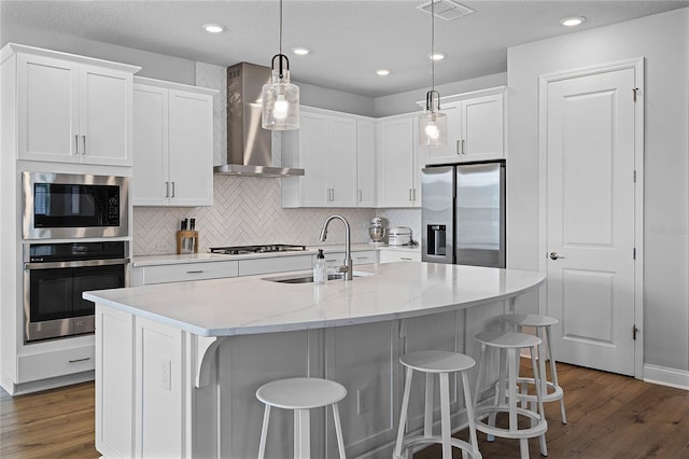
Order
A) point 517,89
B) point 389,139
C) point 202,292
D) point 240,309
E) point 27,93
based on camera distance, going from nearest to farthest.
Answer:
1. point 240,309
2. point 202,292
3. point 27,93
4. point 517,89
5. point 389,139

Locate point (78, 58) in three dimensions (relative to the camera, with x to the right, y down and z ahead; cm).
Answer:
(-193, -124, 400)

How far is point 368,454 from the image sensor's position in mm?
2680

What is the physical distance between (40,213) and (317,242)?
3.14 m

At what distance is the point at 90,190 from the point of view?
4074 mm

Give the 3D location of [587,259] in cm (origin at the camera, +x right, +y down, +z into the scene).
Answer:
(194, 24, 441)

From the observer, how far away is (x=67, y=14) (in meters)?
4.00

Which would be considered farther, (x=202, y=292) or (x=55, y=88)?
(x=55, y=88)

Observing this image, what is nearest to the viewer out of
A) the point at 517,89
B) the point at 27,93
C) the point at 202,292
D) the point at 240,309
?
the point at 240,309

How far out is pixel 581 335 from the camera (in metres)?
4.45

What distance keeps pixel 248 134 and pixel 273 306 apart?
3.29 meters

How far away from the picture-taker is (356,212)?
681 centimetres

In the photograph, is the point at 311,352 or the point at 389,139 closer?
the point at 311,352

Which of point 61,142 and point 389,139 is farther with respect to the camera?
point 389,139

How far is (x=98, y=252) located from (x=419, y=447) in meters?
2.71

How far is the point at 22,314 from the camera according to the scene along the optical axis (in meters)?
3.79

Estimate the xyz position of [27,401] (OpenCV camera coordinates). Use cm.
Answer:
(-211, 114, 367)

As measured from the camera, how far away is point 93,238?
407 cm

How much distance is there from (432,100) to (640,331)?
2.43 m

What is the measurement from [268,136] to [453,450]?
3.48 metres

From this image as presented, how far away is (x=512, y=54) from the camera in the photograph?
15.9 ft

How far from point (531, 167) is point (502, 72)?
56.3 inches

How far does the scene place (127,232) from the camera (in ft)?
14.0
